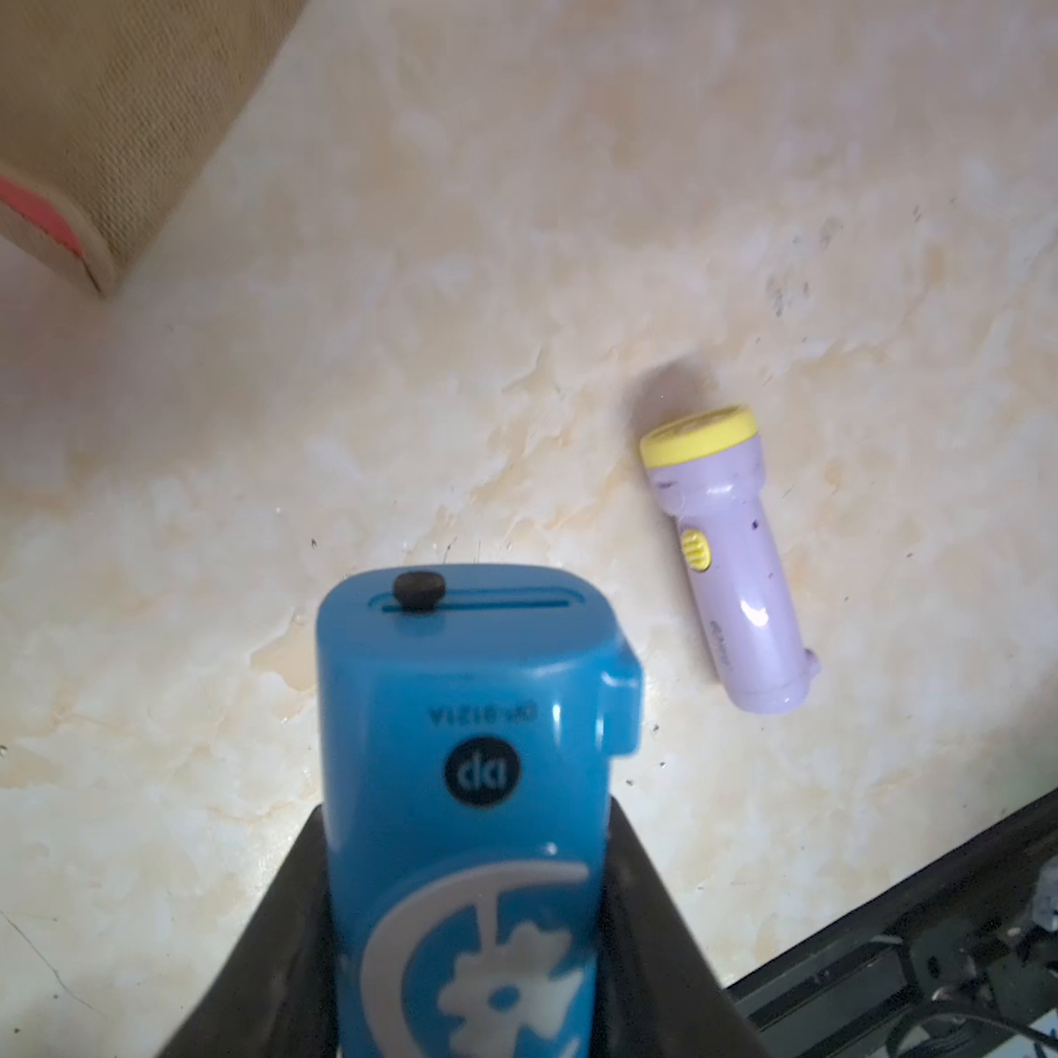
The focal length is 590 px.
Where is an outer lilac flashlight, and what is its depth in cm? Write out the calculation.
Pixel: (701, 453)
Endpoints: (692, 417), (782, 711)
Apparent size = sqrt((782 - 692)^2 + (711 - 417)^2) = 307 px
Actual size ≈ 12.3 cm
Depth = focal length * actual size / apparent size = 590 * 12.3 / 307 = 23.6 cm
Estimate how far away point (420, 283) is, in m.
0.254
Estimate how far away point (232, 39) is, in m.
0.217
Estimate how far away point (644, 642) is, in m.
0.274
